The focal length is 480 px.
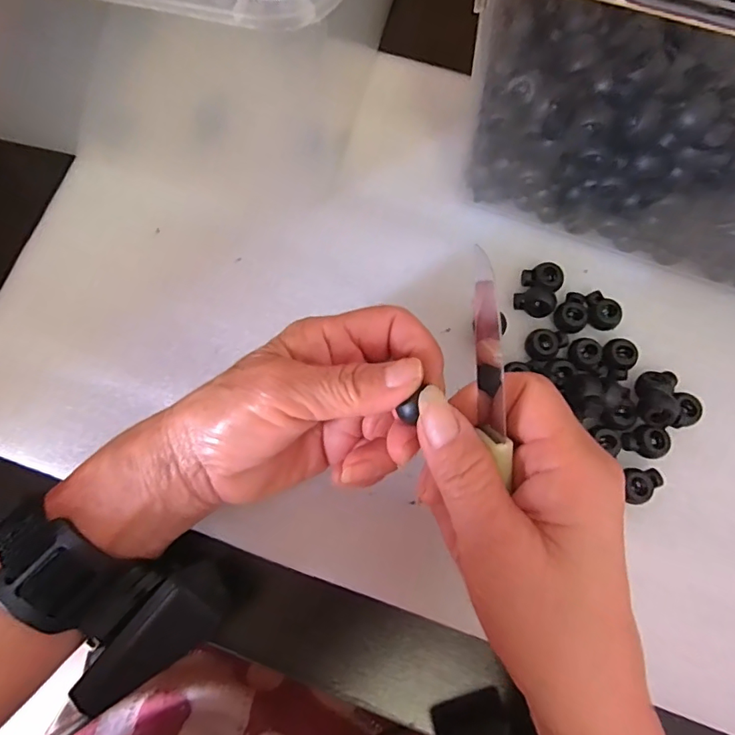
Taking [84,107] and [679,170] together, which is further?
[84,107]

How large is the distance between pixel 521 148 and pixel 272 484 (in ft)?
0.712

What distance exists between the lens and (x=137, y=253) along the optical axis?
0.335 metres

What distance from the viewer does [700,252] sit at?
278mm

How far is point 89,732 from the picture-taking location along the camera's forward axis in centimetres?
35.4

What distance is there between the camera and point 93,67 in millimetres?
378

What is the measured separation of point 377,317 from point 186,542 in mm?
170

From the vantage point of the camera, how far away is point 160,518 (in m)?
0.231

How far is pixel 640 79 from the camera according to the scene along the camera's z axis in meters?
0.206

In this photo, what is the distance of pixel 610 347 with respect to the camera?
0.923 ft

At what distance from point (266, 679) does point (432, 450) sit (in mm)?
291

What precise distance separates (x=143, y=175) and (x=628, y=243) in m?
0.339

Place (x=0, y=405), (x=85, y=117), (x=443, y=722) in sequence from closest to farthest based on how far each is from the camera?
(x=443, y=722) < (x=0, y=405) < (x=85, y=117)

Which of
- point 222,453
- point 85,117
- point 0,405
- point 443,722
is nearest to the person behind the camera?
point 222,453

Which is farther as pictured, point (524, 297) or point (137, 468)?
point (524, 297)

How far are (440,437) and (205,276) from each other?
8.11 inches

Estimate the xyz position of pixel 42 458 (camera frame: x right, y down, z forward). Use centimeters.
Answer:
(-20.1, 5.6, 30.2)

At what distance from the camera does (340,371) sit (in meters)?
0.207

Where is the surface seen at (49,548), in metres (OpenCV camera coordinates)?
(-0.135, 0.077, 0.210)

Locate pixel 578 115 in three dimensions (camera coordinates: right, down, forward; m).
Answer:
(0.099, -0.119, 0.224)

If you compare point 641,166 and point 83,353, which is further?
point 83,353

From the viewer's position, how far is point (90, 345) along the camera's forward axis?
1.054ft

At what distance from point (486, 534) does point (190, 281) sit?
250 millimetres
